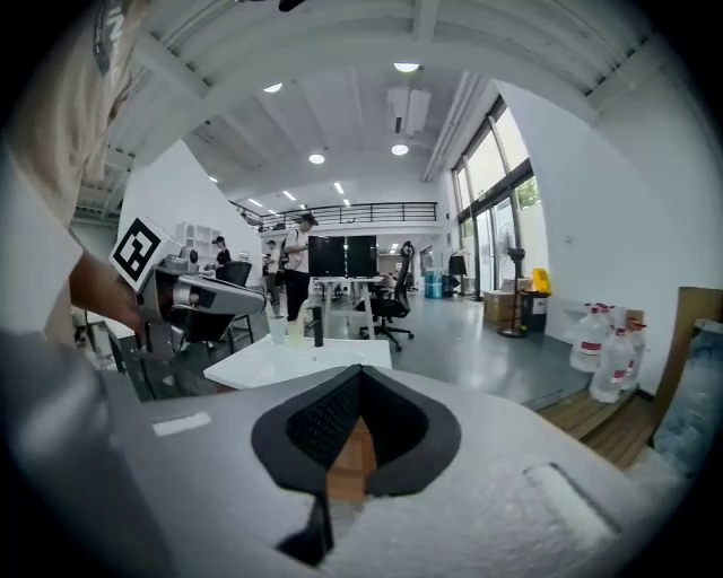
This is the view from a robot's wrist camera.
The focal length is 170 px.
Relative to the camera, is pixel (x=226, y=236) farther off than pixel (x=456, y=199)? (yes/no)
=> No.
Distance of pixel (x=428, y=145) from the lens?
=> 4.59 m.
How far is pixel (x=411, y=139) from me, looking through this camera?
=> 4.52 m.
Give me the range from the camera to pixel (x=488, y=171).
=> 3.06 m.
Could you work out the distance between pixel (x=226, y=236) and pixel (x=456, y=199)?
=> 6.87 m.
